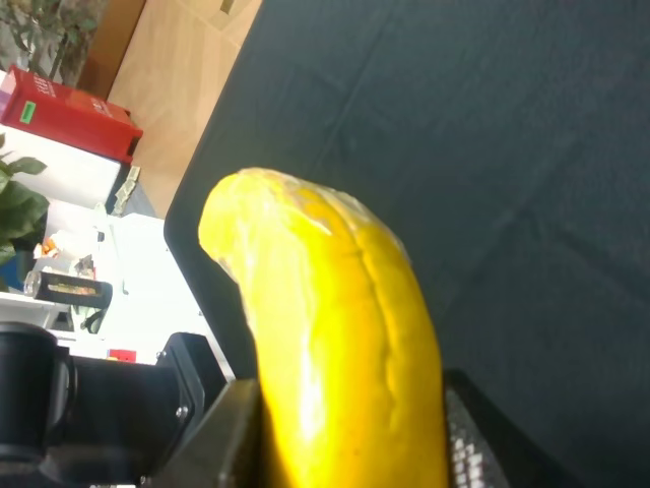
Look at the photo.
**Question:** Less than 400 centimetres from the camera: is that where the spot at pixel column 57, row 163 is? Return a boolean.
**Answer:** true

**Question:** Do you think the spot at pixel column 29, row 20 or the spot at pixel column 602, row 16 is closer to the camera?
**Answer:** the spot at pixel column 602, row 16

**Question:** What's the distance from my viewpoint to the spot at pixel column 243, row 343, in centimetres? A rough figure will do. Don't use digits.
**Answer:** fifty-three centimetres

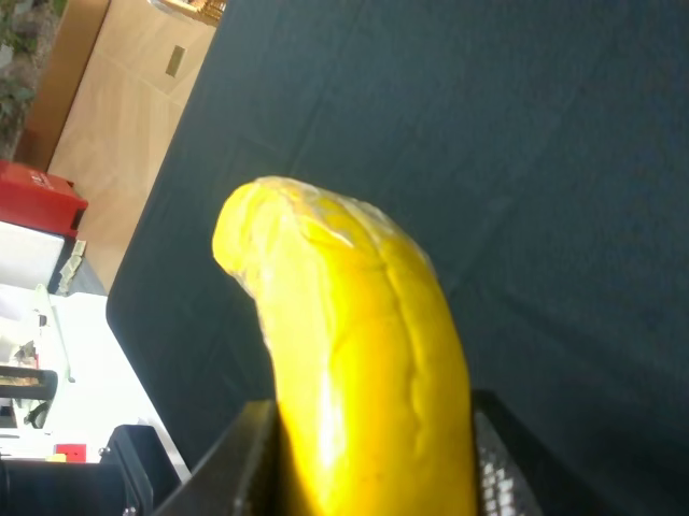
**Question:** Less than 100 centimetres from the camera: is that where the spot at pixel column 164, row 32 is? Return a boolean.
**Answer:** false

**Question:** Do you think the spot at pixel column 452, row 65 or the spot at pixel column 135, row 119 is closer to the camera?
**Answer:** the spot at pixel column 452, row 65

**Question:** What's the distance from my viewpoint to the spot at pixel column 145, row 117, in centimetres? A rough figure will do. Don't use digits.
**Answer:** two hundred fifty-one centimetres

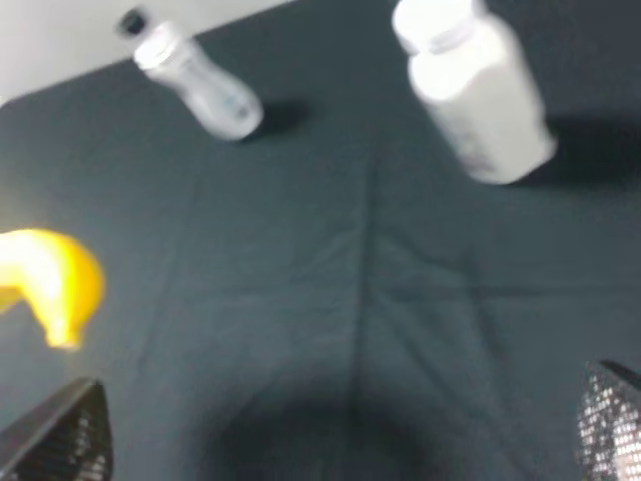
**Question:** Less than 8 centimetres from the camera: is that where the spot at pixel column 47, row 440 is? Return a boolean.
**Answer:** false

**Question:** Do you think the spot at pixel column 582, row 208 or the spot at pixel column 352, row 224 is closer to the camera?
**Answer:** the spot at pixel column 582, row 208

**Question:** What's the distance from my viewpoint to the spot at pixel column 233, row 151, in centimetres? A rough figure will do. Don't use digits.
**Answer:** fifty-nine centimetres

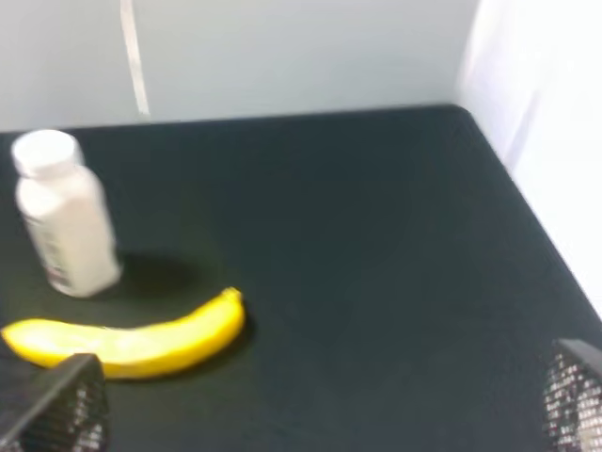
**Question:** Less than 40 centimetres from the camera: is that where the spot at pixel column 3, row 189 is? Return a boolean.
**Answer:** false

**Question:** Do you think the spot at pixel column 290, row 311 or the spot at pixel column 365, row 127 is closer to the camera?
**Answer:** the spot at pixel column 290, row 311

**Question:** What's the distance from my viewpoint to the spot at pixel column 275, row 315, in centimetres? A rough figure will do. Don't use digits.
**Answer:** fifty-one centimetres

